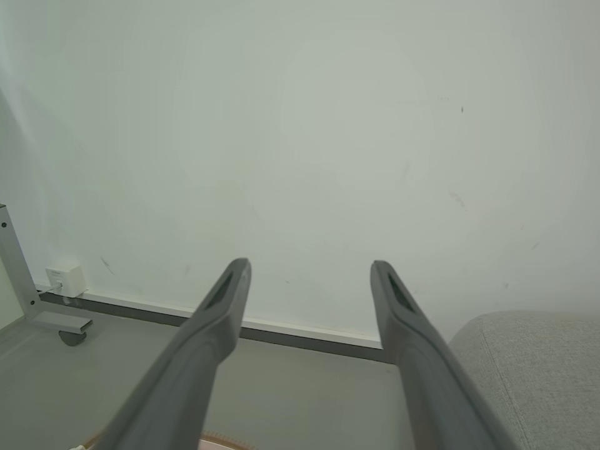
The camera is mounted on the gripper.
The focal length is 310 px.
<question>Out of the spot at pixel (174,416) and the spot at pixel (198,74), which is closer in?</question>
<answer>Pretty sure it's the spot at pixel (174,416).</answer>
<question>which of the spot at pixel (85,232) and the spot at pixel (5,387) does the camera see from farther away</question>
<answer>The spot at pixel (85,232) is the farther one.</answer>
<question>Depth reading at the spot at pixel (529,56)?</question>
<answer>48.8 cm.</answer>
<question>Let me check the distance from the spot at pixel (198,74) to the spot at pixel (37,344).</question>
<answer>It comes to 84.3 cm.</answer>
<question>Give the depth of the spot at pixel (37,344) relative to the camera.</question>
<answer>82.5 cm from the camera.</answer>
<question>Guess how far the spot at pixel (546,336) is from the lens.</question>
<answer>About 33.4 cm.</answer>
